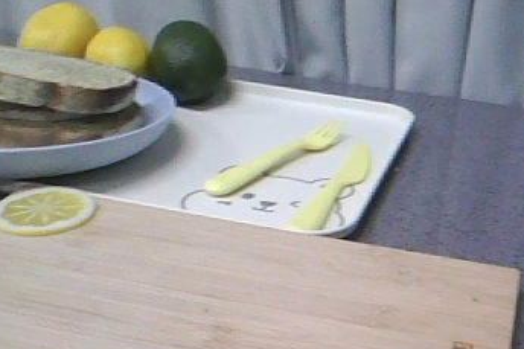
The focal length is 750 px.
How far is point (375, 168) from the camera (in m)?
0.60
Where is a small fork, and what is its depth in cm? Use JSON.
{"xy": [323, 136], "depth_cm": 63.3}
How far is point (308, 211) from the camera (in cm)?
51.4
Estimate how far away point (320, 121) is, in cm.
68.1
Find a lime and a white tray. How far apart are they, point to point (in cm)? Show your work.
Lime: at (188, 61), depth: about 66.0 cm
White tray: at (209, 137), depth: about 62.9 cm
Offset across the image: about 7.5 cm
Depth offset = 66.0 - 62.9 = 3.1 cm
Total distance = sqrt(offset across the image^2 + depth offset^2) = sqrt(7.5^2 + 3.1^2) = 8.1 cm
